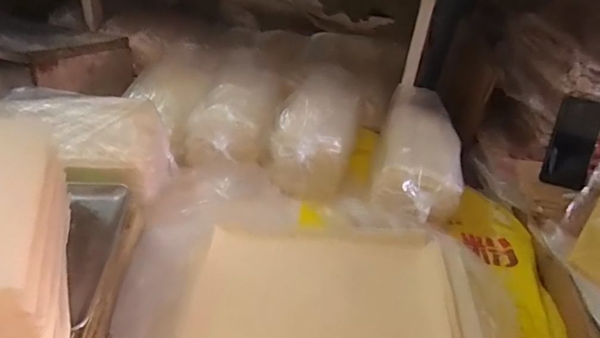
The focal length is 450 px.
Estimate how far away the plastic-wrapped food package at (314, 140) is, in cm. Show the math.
Endpoints: (334, 66), (294, 197)
Actual size ≈ 26.8 cm
Apparent size = √((334 - 294)² + (197 - 66)²) = 137 px
Depth = focal length × actual size / apparent size = 450 × 26.8 / 137 = 88.0 cm
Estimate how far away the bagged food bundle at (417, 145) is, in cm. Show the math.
Endpoints: (418, 87), (418, 221)
Actual size ≈ 24.7 cm
Apparent size = 221 - 87 = 134 px
Depth = focal length × actual size / apparent size = 450 × 24.7 / 134 = 82.9 cm
